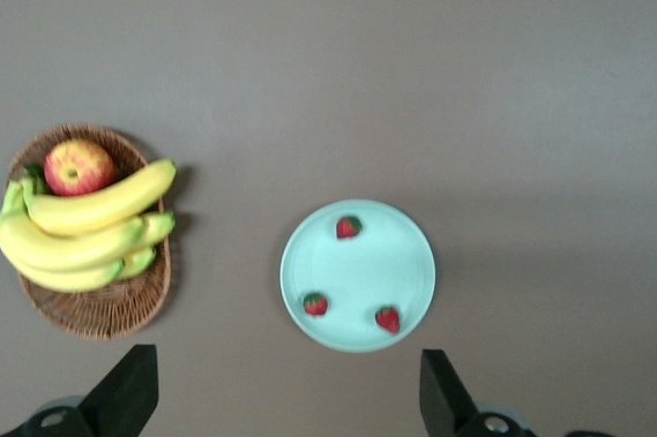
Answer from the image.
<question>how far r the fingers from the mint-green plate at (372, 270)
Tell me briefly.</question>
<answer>Distance from the fingertips to the mint-green plate: 17.2 in.</answer>
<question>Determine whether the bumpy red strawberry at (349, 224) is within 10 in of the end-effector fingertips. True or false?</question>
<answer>false</answer>
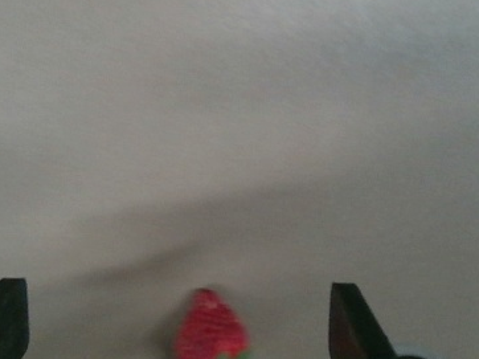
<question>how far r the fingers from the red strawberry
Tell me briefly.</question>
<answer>Distance from the fingertips to the red strawberry: 2.3 in.</answer>
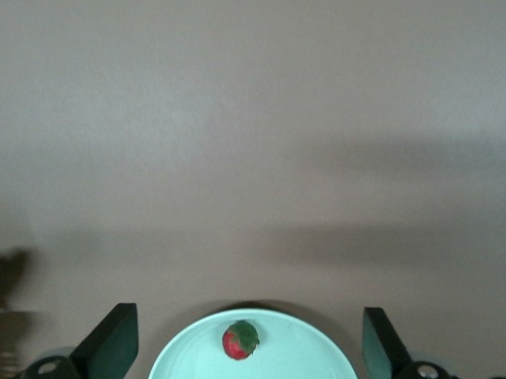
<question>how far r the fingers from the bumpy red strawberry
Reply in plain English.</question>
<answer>Distance from the fingertips to the bumpy red strawberry: 7.3 in.</answer>
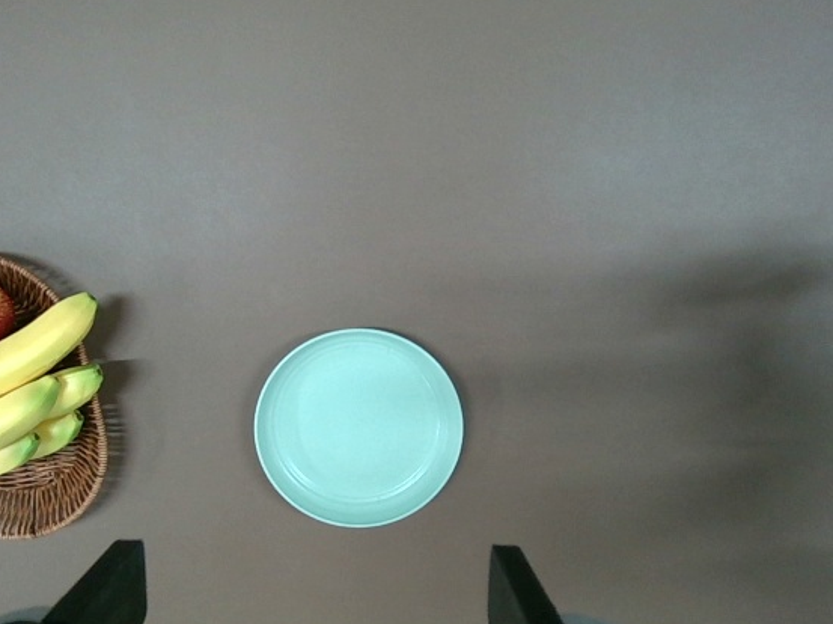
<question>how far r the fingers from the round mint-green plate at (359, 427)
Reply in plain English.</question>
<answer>Distance from the fingertips to the round mint-green plate: 16.3 in.</answer>
